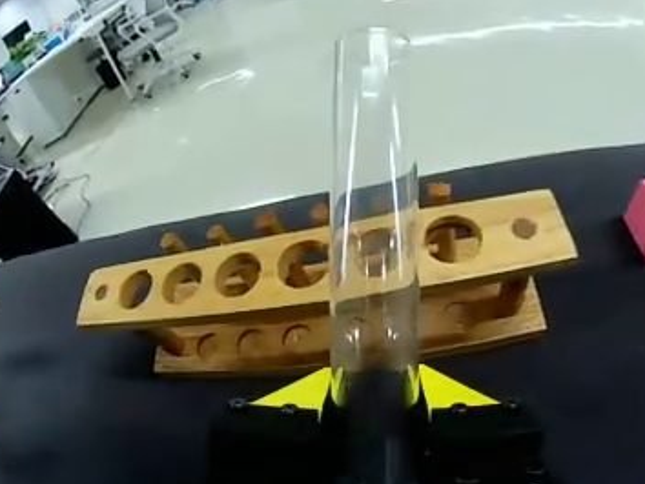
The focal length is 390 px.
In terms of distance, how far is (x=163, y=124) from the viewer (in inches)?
87.30

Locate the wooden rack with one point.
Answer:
[316, 284]

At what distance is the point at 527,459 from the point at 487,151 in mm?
1460

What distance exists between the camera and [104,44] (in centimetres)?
247.6

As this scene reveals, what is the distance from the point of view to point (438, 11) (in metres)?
2.212

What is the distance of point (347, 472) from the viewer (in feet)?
0.308

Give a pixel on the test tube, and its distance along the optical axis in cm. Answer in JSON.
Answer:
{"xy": [376, 226], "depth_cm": 11.1}

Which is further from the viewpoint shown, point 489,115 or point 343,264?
point 489,115

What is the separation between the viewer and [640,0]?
186.7 cm

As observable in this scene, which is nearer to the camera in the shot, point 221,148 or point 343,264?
point 343,264

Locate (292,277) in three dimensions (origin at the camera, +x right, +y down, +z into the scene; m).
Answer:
(-0.013, 0.015, 0.159)

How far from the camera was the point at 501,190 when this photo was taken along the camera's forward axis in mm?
246

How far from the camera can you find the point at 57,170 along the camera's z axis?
244.8 centimetres

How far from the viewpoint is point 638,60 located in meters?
1.446

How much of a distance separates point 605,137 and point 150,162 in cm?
225.1

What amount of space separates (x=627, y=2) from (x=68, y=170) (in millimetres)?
4483

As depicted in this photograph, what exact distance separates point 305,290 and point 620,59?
2.367 m

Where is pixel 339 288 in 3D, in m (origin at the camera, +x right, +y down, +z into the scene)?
(0.005, 0.014, 0.113)

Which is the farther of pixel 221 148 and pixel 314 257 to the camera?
pixel 221 148
